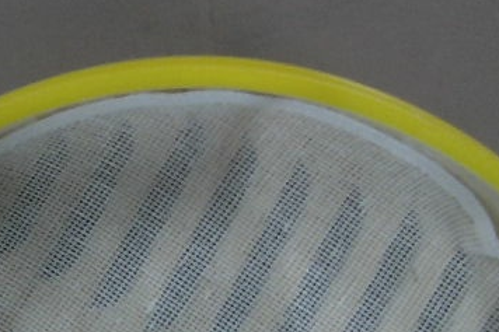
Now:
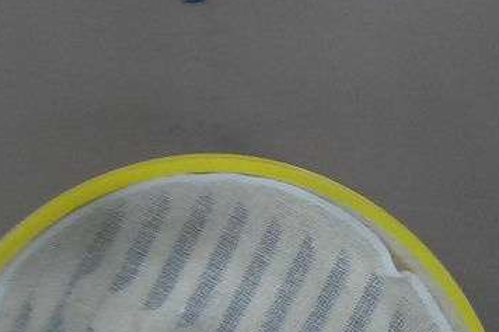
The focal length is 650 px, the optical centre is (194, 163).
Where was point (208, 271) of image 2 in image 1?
[192, 246]
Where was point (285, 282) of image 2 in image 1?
[315, 263]
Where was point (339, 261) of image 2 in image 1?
[405, 230]
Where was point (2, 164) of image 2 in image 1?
out of view
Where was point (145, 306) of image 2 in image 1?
[93, 300]
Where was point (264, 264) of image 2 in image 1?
[282, 235]
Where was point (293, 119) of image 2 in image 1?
[332, 9]
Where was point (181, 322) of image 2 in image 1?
[150, 326]
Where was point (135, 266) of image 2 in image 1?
[78, 240]
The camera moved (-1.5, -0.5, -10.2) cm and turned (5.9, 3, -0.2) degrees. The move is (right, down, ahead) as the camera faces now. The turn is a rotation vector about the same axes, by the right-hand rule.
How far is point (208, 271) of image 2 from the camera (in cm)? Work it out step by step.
Match in image 1: (192, 246)
Lens distortion: small
Without the rotation = (192, 246) rotated by (-5.9, -3, 0.2) degrees = (157, 315)
Disparity in x = 157 − 208 = -51 px
Pixels from centre = 157 − 194 = -37 px
Depth = (focal length × move right − pixels from centre × move ahead) ÷ disparity = (650 × (-1.5) − (-37) × (-10.2)) ÷ (-51) = (-975 − 377.4) ÷ (-51) = -1352.4 ÷ (-51) = 26.5 cm
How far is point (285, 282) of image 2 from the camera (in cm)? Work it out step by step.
Match in image 1: (315, 263)
Lens distortion: small
Without the rotation = (315, 263) rotated by (-5.9, -3, 0.2) degrees = (282, 332)
Disparity in y = 332 − 282 = 50 px
Pixels from centre = 332 − 163 = 169 px
Depth = (focal length × move down − pixels from centre × move ahead) ÷ disparity = (650 × (-0.5) − 169 × (-10.2)) ÷ 50 = (-325 − (-1723.8)) ÷ 50 = 1398.8 ÷ 50 = 28.0 cm
